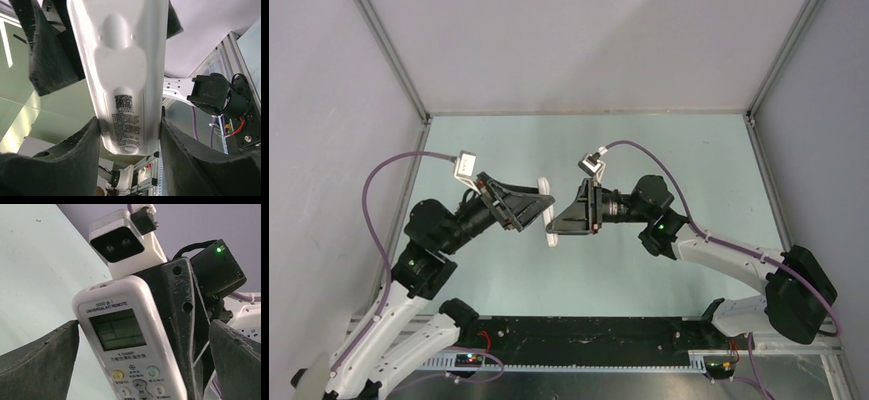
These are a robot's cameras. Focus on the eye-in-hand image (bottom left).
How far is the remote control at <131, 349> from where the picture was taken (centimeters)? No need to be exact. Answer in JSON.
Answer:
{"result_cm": 14}
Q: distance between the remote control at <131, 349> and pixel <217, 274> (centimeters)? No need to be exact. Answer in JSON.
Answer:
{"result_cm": 18}
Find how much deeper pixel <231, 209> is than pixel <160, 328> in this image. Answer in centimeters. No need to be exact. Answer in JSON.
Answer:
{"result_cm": 56}
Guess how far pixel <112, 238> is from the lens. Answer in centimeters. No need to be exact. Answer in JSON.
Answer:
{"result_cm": 21}
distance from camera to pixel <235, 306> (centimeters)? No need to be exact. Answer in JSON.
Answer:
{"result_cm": 37}
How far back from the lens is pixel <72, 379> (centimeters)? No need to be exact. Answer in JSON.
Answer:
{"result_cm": 52}
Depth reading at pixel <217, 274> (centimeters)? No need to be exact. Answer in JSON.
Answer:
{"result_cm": 27}
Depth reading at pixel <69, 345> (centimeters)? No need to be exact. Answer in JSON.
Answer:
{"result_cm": 13}
